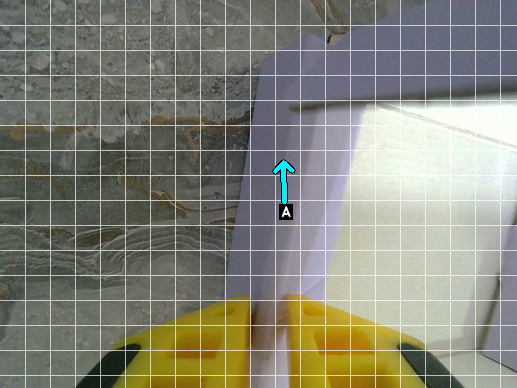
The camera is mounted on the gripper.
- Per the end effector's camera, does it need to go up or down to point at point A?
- up
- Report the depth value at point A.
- 92 millimetres
